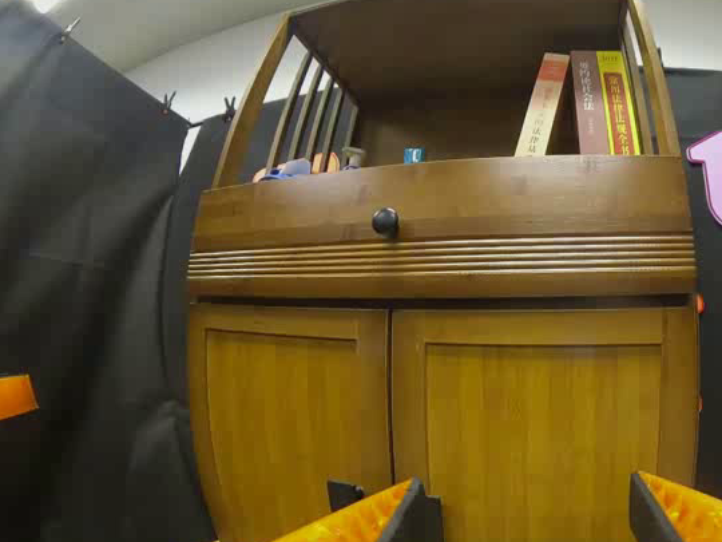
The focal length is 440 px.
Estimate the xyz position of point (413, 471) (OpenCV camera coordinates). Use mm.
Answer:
(37, 219, 372)

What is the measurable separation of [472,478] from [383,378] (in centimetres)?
13.8

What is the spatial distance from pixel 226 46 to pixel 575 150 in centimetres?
252.1

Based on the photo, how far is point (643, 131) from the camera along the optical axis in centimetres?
46.4

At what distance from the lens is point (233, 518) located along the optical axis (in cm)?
46.1

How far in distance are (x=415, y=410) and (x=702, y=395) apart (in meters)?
0.76

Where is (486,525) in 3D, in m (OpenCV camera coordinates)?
(0.096, 0.277, 0.332)

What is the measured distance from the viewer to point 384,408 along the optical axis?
1.301 ft

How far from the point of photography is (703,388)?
0.68 metres

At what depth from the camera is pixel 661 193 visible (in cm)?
31.5

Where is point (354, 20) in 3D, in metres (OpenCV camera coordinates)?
(-0.058, -0.524, 0.685)

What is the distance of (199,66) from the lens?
2326 mm

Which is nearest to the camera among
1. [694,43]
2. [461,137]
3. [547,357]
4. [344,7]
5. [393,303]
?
[547,357]

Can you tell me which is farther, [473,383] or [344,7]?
[344,7]

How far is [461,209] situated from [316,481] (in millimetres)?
357

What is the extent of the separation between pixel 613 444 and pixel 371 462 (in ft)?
0.77

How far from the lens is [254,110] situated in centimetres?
63.1

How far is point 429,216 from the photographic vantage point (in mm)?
407

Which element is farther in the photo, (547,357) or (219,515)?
(219,515)

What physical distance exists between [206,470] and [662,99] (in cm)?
75.7

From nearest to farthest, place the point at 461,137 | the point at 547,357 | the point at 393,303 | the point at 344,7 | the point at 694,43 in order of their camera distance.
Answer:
the point at 547,357
the point at 393,303
the point at 344,7
the point at 461,137
the point at 694,43

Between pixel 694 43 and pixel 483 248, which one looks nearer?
pixel 483 248

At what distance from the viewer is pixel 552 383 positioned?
1.089 feet
